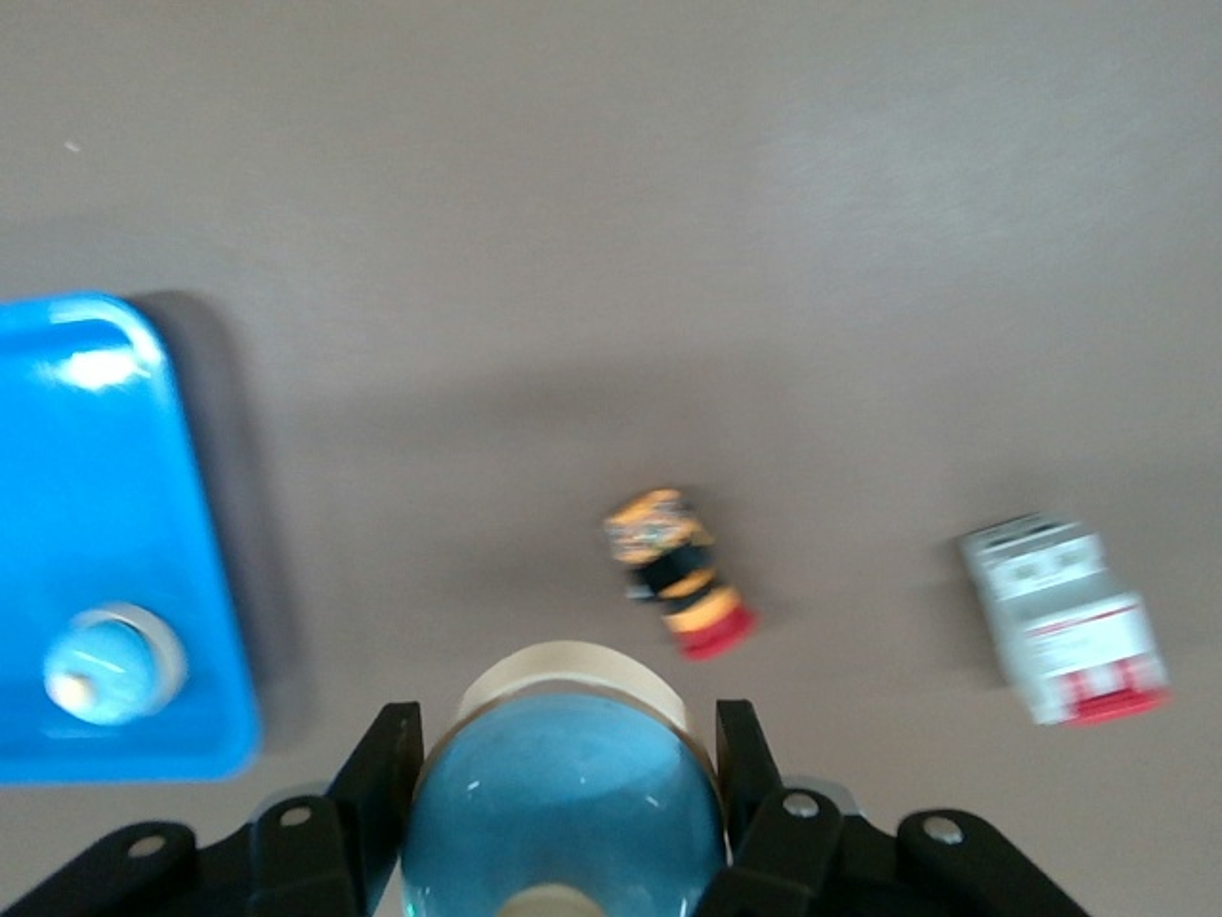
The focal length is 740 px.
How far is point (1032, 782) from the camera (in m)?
0.361
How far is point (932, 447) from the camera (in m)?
0.331
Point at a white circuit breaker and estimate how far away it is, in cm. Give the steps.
Location: (1072, 629)
Edge pixels: (1031, 516), (1102, 720)
Apparent size = √((1102 − 1031)² + (720 − 516)²) = 216 px
Physical size ≈ 8.6 cm
Distance = focal length × physical size / apparent size = 740 × 8.6 / 216 = 29.5 cm
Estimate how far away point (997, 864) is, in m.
0.096
